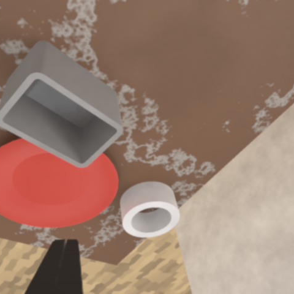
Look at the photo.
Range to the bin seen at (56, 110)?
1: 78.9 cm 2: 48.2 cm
2
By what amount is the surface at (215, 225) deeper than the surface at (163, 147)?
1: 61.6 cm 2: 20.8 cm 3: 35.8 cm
3
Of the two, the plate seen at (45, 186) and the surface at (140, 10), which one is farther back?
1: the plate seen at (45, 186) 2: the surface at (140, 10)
1
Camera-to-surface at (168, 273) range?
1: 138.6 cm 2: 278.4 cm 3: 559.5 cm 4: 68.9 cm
2
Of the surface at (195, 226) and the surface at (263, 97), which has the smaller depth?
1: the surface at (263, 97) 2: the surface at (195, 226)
1
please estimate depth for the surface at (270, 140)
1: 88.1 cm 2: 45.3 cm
1
